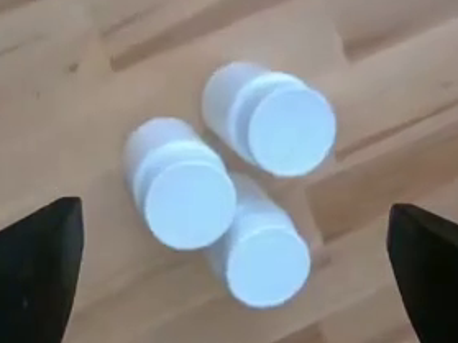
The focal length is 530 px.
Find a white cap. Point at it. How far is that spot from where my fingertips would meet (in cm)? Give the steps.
Where the fingertips would meet: at (245, 230), depth: about 11.0 cm
White cap: at (179, 181), depth: about 19.9 cm
Forward = object depth - fingertip depth = 19.9 - 11.0 = 8.9 cm
Right of the fingertips: about -1.6 cm
Down from the fingertips: about -0.3 cm
Total distance = sqrt(forward^2 + right^2 + down^2) = sqrt(8.9^2 + (-1.6)^2 + (-0.3)^2) = 9.0 cm
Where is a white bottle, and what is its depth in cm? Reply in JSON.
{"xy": [266, 114], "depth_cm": 19.9}
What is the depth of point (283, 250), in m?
0.22
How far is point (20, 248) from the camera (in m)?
0.08
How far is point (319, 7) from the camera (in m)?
0.27
